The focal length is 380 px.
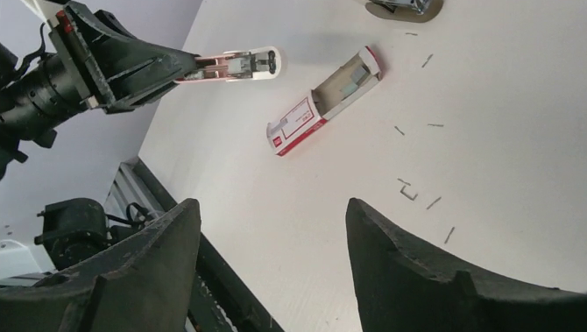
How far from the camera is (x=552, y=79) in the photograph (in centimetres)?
23.4

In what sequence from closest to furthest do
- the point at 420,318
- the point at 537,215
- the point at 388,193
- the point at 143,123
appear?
the point at 420,318
the point at 537,215
the point at 388,193
the point at 143,123

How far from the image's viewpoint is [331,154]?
35.2 centimetres

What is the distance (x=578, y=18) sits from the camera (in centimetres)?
23.3

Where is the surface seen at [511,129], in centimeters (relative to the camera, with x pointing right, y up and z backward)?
(13.8, 2.3, -24.3)

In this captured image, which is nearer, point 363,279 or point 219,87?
point 363,279

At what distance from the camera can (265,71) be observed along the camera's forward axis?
12.55 inches

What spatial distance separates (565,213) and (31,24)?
2.568ft

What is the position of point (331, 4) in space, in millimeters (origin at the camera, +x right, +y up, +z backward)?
(41, 178, -415)

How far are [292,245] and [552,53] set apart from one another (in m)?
0.248

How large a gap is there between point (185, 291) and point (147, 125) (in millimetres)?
745

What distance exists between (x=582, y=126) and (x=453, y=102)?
80mm

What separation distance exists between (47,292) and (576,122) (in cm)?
26.0

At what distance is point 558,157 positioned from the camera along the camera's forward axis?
22.0cm

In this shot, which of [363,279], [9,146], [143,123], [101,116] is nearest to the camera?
[363,279]

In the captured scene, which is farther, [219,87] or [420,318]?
[219,87]

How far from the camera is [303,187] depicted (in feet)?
1.203

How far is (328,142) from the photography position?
359 mm

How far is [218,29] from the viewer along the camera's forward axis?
2.032ft

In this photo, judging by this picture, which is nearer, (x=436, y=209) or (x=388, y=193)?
(x=436, y=209)

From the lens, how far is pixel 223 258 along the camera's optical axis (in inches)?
16.93

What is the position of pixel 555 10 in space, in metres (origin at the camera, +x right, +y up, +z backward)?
(0.166, 0.099, -0.244)

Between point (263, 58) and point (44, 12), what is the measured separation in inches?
7.78
